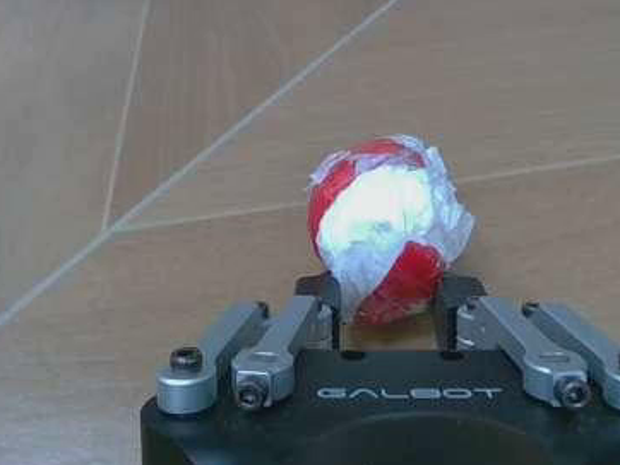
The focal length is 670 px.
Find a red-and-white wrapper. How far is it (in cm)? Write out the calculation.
Position in the image: (387, 219)
Opposite edges: (318, 261), (455, 194)
Span in the image = sqrt((455 - 318)**2 + (261 - 194)**2) = 153 px
True span ~ 4.5 cm
Distance = focal length * true span / span in the image = 670 * 4.5 / 153 = 19.7 cm
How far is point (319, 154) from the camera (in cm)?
28.5
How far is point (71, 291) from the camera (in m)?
0.247
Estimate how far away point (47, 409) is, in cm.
21.4
